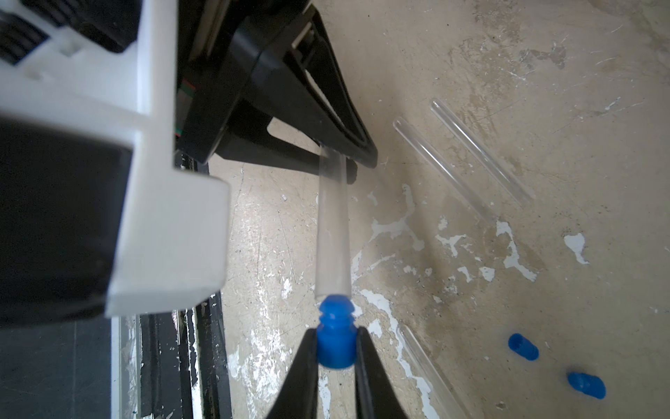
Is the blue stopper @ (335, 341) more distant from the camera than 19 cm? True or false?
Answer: False.
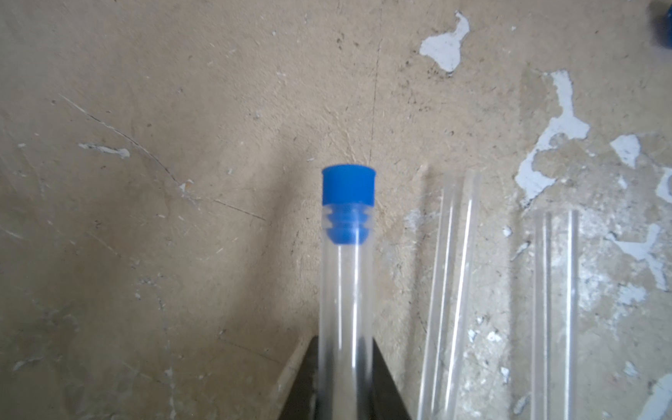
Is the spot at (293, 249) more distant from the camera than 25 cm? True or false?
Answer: False.
